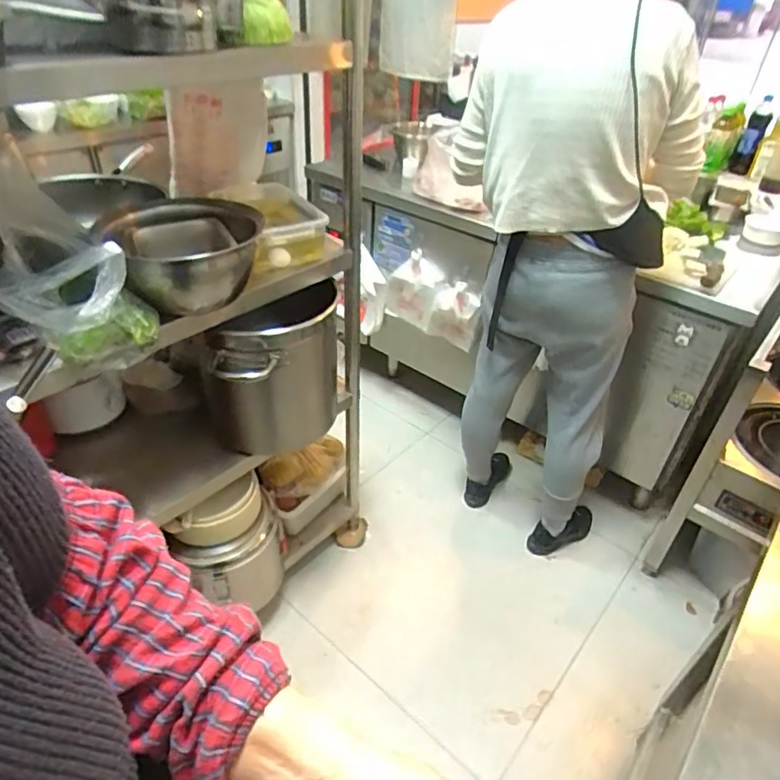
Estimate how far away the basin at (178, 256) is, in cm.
94.2
